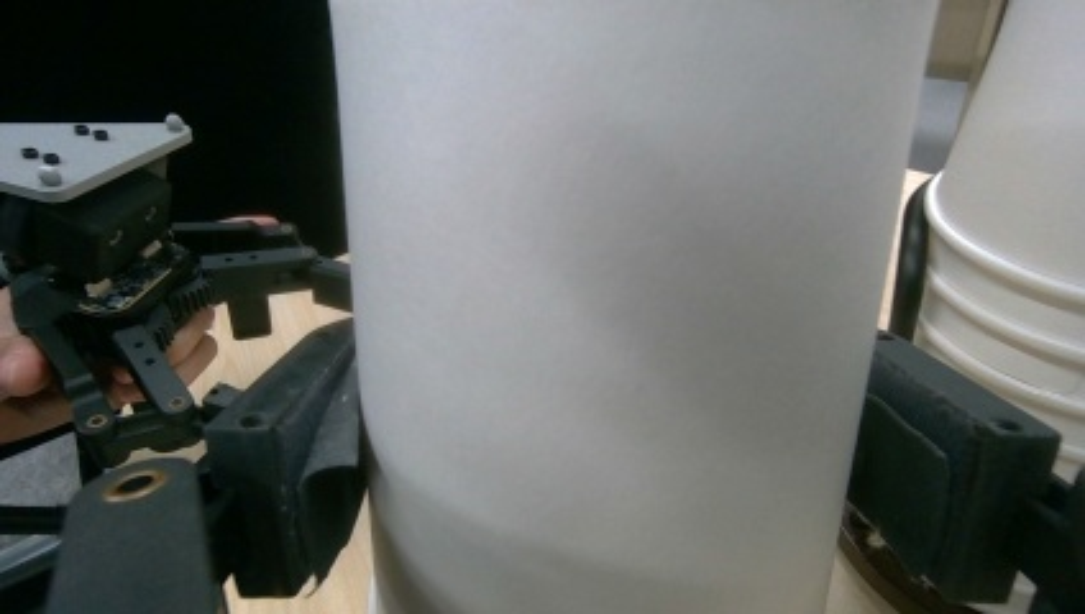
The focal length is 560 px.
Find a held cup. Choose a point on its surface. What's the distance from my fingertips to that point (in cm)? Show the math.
Where the fingertips would meet: pixel (585, 339), depth ≈ 11.2 cm
Held cup: pixel (625, 295), depth ≈ 5.0 cm
Forward = object depth − fingertip depth = 5.0 − 11.2 = -6.2 cm
Right of the fingertips ≈ -0.1 cm
Down from the fingertips ≈ -0.8 cm
Total distance = √(forward² + right² + down²) = √((-6.2)² + (-0.1)² + (-0.8)²) = 6.3 cm
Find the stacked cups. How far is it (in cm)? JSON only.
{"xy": [1009, 257], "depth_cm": 12.8}
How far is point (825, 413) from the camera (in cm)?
6.1
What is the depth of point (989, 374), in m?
0.14
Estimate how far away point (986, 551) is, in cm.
6.6
